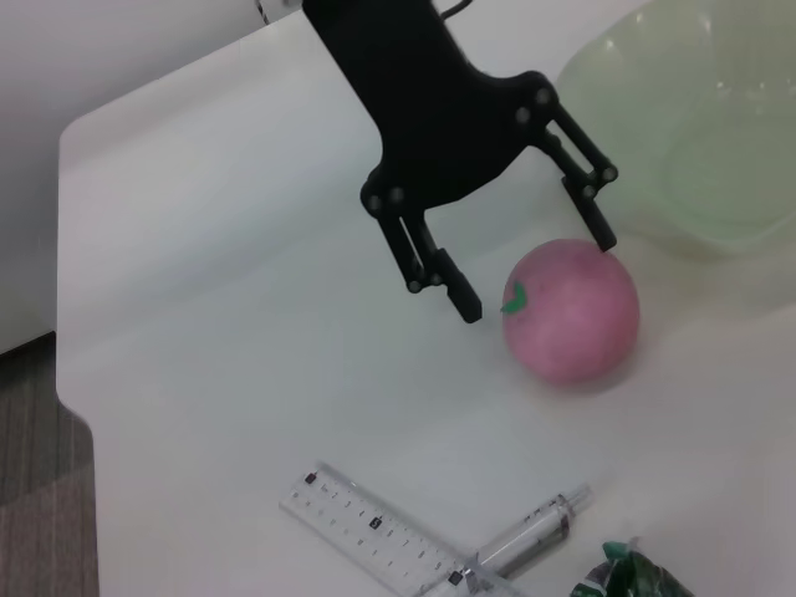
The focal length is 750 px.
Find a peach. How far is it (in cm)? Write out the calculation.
Location: (575, 314)
Opposite edges: (570, 239), (570, 386)
Span in the image = 386 − 239 = 147 px
True span ≈ 6.8 cm
Distance from the camera = focal length × true span / span in the image = 750 × 6.8 / 147 = 34.7 cm
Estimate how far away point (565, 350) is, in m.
0.334
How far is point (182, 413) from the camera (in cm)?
43.5
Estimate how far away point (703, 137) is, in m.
0.448
